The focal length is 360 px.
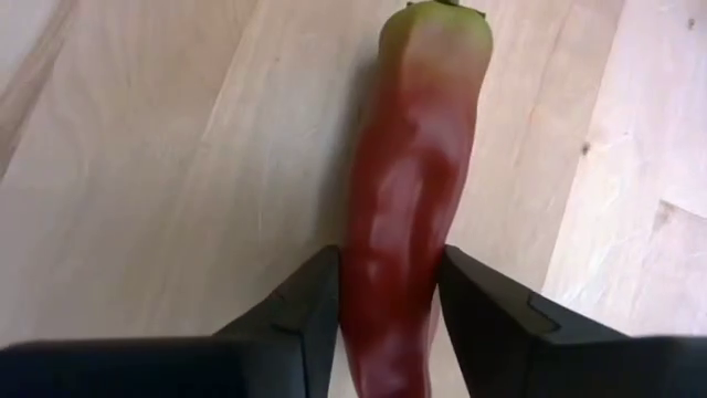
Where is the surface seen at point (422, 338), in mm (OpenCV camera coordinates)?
(19, 39, 99)

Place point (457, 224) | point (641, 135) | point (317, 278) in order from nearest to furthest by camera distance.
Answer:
point (317, 278)
point (457, 224)
point (641, 135)

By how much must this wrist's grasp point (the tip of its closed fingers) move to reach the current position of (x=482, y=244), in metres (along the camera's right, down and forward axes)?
(0.038, -0.001, 0.028)

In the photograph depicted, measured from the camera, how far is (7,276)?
0.337 ft

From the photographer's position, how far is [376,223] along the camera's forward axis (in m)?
0.094

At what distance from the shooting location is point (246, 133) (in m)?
0.119

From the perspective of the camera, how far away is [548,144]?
0.476 ft

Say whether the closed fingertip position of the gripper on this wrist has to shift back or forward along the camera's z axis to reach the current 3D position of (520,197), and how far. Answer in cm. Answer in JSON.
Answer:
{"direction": "forward", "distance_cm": 3.3}

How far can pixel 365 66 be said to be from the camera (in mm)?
128

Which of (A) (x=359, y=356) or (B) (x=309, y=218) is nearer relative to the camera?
(A) (x=359, y=356)

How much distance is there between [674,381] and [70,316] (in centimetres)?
13.8

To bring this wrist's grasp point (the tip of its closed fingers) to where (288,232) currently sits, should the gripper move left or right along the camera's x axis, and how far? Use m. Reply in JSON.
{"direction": "left", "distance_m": 0.033}

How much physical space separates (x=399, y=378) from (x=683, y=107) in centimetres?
17.8

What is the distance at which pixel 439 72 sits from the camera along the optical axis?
0.098 m

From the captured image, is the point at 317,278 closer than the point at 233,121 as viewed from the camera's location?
Yes

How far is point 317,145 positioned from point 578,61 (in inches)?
4.61

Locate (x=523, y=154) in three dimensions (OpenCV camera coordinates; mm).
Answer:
(67, -18, 142)

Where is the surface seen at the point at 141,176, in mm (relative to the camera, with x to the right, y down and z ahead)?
(-67, -8, 111)

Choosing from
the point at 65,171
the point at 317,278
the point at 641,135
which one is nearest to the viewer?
the point at 317,278

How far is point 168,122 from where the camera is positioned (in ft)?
0.371

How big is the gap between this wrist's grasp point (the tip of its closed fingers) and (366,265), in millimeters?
17

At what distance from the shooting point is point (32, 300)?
0.341 feet

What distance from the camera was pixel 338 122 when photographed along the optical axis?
0.412 feet

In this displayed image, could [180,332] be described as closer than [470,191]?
Yes

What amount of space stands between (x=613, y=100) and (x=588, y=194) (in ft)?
0.142

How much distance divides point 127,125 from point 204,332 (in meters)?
0.070

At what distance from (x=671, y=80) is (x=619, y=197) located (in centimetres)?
6.2
